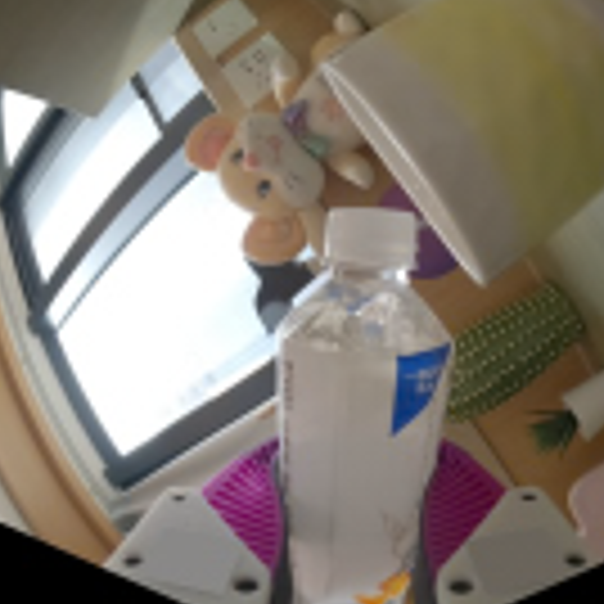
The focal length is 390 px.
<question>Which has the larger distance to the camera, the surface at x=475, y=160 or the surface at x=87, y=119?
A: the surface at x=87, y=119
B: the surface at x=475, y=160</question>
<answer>A</answer>
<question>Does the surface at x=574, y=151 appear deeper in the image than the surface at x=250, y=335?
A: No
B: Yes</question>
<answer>A</answer>
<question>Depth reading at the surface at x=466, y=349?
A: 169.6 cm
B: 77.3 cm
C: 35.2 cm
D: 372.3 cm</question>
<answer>C</answer>
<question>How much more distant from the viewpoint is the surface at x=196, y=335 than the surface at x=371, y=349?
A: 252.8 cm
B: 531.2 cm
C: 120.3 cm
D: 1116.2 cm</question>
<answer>C</answer>
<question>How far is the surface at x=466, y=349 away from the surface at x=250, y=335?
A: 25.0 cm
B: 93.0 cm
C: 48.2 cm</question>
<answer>B</answer>
